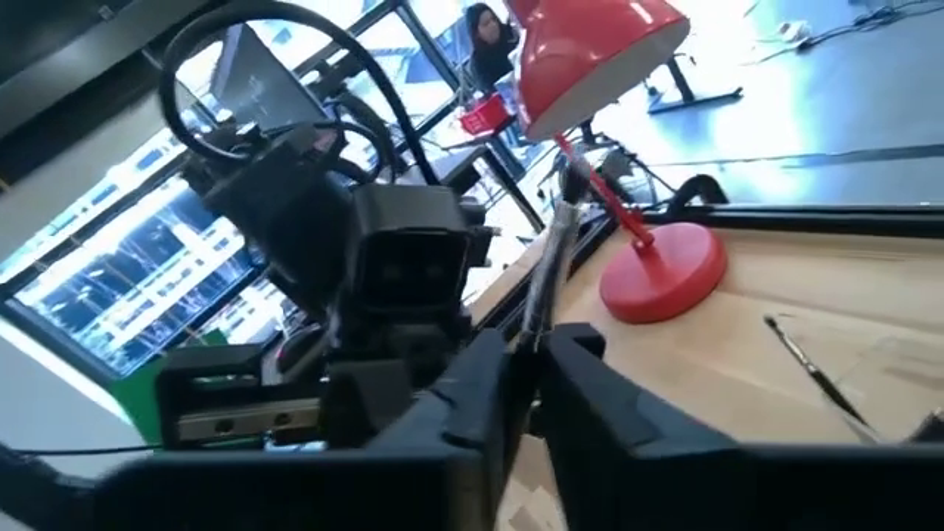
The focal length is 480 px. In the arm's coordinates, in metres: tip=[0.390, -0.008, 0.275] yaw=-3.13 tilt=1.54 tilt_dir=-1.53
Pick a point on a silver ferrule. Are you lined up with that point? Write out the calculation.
Silver ferrule: pixel (549, 278)
Spot straight below the gripper: below the picture
Offset right in the picture ≈ 0.014 m
Offset up in the picture ≈ -0.001 m
Picture right, in the arm's axes = (cos(yaw), sin(yaw)) = (cos(-3.13), sin(-3.13)) = (-1.000, -0.012)
Picture up, in the arm's axes = (-sin(yaw), cos(yaw)) = (0.012, -1.000)
Move = offset right × picture right + offset up × picture up = 0.014 × (-1.000, -0.012) + (-0.001) × (0.012, -1.000) = (-0.014, 0.001) m
Target = tip + move = (0.390, -0.008) + (-0.014, 0.001) = (0.376, -0.007) m
Distance to move = √((-0.014)² + 0.001²) = 0.014 m
Lined up (within 0.02 m)? 0.014 < 0.02, so yes
